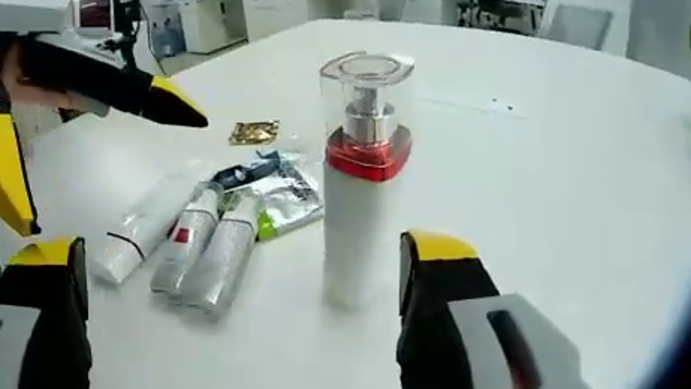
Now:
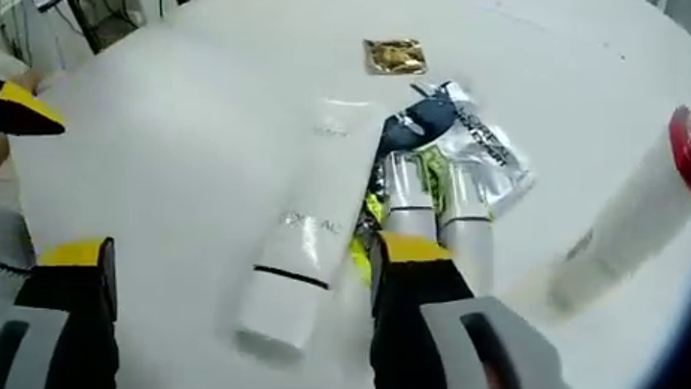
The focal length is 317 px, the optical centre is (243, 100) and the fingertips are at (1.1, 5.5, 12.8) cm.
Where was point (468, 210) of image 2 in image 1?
[234, 215]
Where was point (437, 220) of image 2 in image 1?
[214, 221]
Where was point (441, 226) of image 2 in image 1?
[217, 224]
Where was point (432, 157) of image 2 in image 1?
[240, 192]
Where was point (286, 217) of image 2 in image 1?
[128, 217]
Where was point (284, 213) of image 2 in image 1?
[128, 216]
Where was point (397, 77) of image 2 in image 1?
[249, 146]
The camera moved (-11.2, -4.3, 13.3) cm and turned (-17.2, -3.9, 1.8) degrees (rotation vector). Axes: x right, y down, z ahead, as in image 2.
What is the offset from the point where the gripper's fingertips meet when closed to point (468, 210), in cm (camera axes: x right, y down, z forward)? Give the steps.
Same point in image 1: (234, 215)
Lens distortion: too large to triangulate
Depth by eye: about 13.3 cm
Right of the camera: about 12.3 cm
Down from the camera: about 6.0 cm
Offset = (right, down, depth) - fingertips = (12.3, 6.0, 13.3) - (1.1, 5.5, 12.8) = (11.2, 0.5, 0.5) cm
Would the fingertips close on that exact spot? no
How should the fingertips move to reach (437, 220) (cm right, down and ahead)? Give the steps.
Same point in image 1: (214, 221)
Lens distortion: too large to triangulate
Depth by eye: about 14.1 cm
Right of the camera: about 10.7 cm
Down from the camera: about 6.6 cm
Offset = (right, down, depth) - fingertips = (10.7, 6.6, 14.1) - (1.1, 5.5, 12.8) = (9.6, 1.1, 1.3) cm
Would the fingertips close on that exact spot? no
